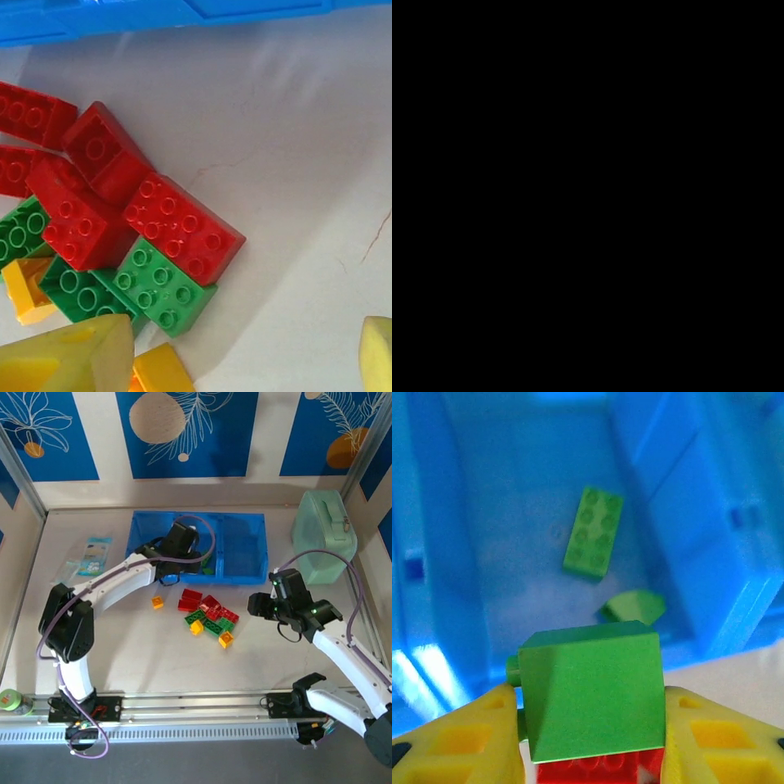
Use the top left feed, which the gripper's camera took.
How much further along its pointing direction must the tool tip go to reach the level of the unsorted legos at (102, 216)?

4.9in

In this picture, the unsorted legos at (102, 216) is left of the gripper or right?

left

